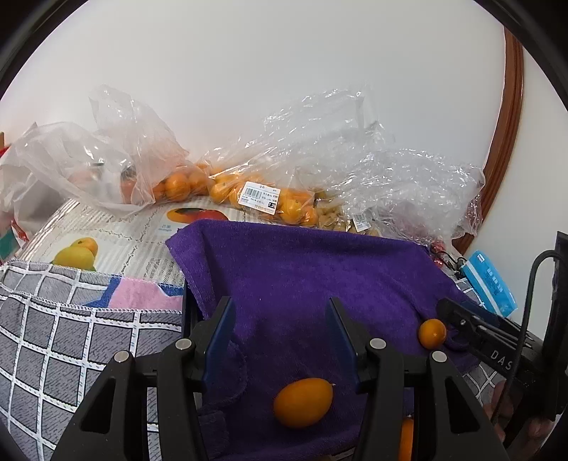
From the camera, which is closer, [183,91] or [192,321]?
[192,321]

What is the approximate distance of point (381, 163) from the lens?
30.4 centimetres

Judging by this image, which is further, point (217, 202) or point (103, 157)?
point (217, 202)

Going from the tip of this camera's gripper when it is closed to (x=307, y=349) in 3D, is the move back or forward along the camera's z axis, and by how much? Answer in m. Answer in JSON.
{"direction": "forward", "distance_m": 0.030}

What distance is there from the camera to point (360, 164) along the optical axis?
1.041 ft

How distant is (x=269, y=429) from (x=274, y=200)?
266mm

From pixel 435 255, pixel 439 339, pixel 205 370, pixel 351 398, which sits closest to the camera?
pixel 205 370

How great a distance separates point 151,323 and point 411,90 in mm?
548

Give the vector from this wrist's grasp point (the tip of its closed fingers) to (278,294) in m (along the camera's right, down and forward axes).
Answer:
(-0.002, 0.009, 0.070)

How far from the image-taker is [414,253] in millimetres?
296

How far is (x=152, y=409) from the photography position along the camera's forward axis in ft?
0.29

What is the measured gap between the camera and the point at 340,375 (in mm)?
146

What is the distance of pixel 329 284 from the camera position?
0.23m

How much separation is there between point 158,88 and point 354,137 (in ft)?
1.13

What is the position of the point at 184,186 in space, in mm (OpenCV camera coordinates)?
(-139, -87, 286)

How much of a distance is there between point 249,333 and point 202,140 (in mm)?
316

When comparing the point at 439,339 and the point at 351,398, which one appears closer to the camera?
the point at 351,398

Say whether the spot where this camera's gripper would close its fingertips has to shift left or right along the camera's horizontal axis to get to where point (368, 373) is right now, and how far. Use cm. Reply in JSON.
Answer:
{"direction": "right", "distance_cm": 3.1}

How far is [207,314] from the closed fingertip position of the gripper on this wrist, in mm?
52

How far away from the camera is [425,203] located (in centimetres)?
29.0

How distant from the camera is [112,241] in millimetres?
190

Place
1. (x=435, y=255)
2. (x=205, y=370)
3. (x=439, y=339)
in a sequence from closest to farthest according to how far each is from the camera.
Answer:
1. (x=205, y=370)
2. (x=439, y=339)
3. (x=435, y=255)

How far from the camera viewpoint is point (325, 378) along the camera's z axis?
0.465ft

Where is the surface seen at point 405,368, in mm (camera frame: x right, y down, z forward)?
(47, 46, 64)

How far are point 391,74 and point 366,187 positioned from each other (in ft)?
0.83

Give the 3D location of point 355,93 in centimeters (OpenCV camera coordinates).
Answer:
(10.0, -20.6, 22.8)

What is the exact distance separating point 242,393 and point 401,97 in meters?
0.51
